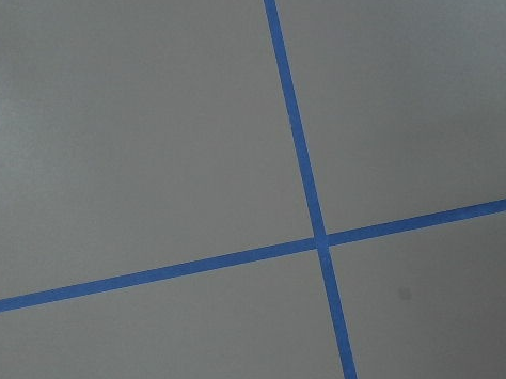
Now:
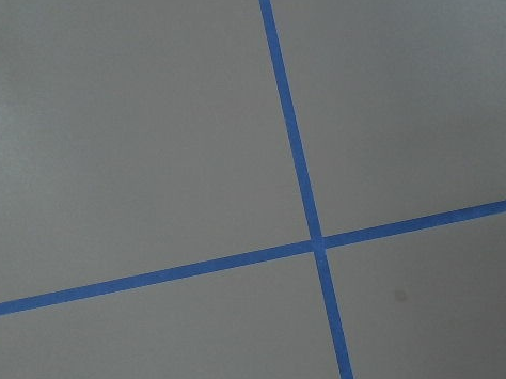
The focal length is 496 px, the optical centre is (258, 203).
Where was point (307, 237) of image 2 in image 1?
[311, 235]
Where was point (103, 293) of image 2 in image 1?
[105, 289]
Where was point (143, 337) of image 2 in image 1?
[145, 335]
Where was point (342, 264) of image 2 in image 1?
[345, 261]
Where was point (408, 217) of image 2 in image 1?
[412, 215]
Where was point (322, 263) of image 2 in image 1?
[326, 260]
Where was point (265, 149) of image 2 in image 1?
[268, 147]
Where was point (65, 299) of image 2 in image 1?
[67, 296]
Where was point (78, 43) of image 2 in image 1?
[81, 38]
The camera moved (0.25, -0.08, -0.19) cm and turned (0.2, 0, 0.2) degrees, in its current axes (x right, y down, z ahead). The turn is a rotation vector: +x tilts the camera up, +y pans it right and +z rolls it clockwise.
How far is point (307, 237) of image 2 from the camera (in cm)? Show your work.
Same point in image 1: (311, 235)
Lens distortion: small
Corrected for the turn = (311, 235) rotated by (-0.2, 0, -0.2) degrees = (311, 237)
Disparity in x = 311 - 307 = 4 px, too small to triangulate
Estimated depth ~ 42.0 cm
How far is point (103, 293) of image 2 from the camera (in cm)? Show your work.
Same point in image 1: (105, 289)
Lens distortion: small
Corrected for the turn = (105, 289) rotated by (-0.2, 0, -0.2) degrees = (105, 291)
Disparity in x = 105 - 103 = 2 px, too small to triangulate
Estimated depth ~ 41.8 cm
